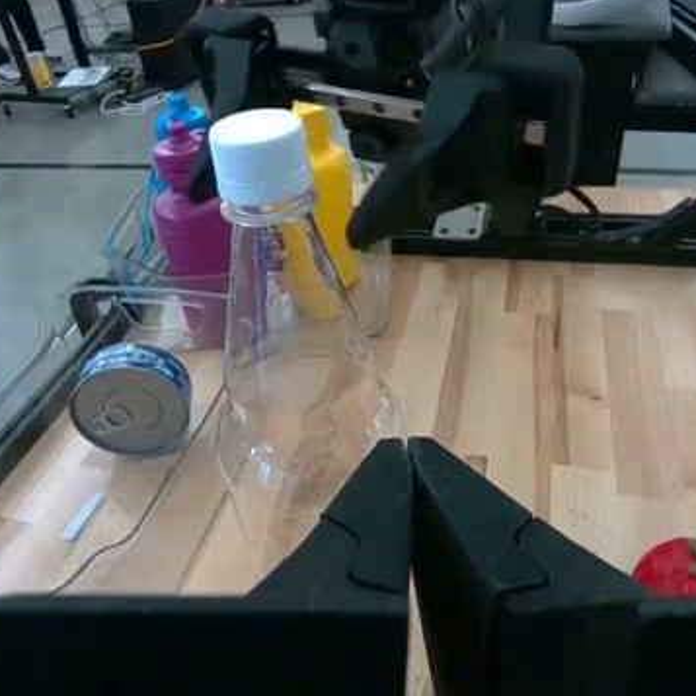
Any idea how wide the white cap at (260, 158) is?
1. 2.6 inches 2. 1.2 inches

2

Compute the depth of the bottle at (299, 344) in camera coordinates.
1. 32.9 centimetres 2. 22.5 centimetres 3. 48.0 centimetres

2

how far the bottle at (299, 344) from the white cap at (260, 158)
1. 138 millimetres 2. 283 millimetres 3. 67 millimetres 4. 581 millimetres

3

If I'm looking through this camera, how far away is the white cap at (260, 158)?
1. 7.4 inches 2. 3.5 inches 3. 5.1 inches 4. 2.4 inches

1

